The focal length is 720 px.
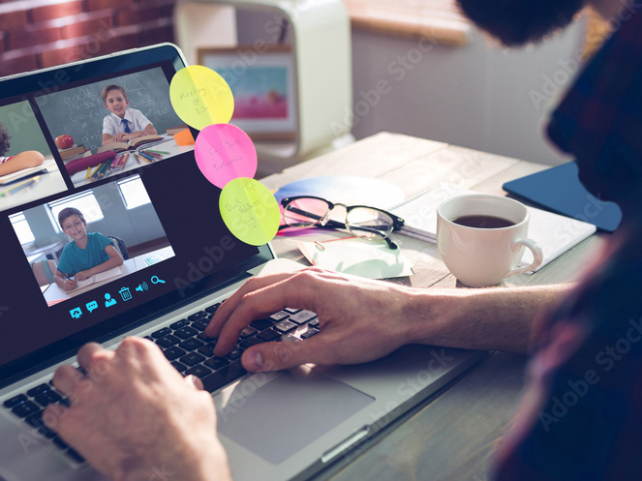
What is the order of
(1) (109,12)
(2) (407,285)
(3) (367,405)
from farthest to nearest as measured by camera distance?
(1) (109,12) → (2) (407,285) → (3) (367,405)

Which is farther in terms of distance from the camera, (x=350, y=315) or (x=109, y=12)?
(x=109, y=12)

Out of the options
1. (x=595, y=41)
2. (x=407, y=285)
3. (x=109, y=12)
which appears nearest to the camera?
(x=407, y=285)

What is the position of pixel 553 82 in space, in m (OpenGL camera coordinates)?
(0.77, 0.52, -2.36)

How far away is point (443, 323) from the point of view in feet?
2.41

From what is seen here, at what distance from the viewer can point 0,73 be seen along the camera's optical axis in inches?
93.1

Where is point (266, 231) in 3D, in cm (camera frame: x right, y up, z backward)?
(-7, 1, -86)

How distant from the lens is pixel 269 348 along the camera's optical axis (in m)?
0.69

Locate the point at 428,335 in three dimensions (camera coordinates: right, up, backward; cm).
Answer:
(11, -10, -73)

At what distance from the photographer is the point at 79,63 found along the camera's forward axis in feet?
2.50

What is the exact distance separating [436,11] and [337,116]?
1.85 feet

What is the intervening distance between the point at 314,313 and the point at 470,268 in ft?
0.74

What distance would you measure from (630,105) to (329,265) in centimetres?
52

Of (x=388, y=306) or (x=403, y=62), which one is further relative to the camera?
(x=403, y=62)

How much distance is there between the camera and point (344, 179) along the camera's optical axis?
1.23m

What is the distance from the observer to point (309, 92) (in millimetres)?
2309

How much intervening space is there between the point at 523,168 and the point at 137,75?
0.74 metres

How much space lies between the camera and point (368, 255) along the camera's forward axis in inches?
38.1

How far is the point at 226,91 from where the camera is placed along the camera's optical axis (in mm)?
827

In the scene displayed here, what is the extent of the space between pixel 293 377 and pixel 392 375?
0.32 ft

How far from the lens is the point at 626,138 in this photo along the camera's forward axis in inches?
19.5

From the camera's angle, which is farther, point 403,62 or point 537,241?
point 403,62

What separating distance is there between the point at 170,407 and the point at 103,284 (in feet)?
0.75
